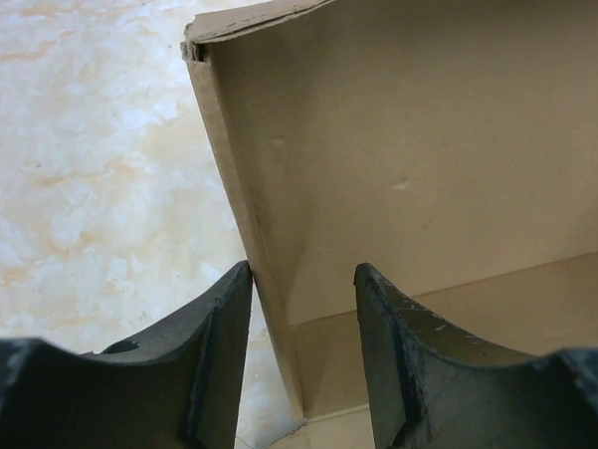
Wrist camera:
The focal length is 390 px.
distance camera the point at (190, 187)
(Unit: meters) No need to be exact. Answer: 0.29 m
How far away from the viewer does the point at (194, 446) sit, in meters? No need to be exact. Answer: 0.08 m
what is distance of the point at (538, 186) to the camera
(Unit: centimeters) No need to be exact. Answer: 21 cm
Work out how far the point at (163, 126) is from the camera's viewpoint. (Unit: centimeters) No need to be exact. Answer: 31 cm
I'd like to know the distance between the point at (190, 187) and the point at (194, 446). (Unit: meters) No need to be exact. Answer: 0.23 m
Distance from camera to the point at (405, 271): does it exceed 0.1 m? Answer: yes
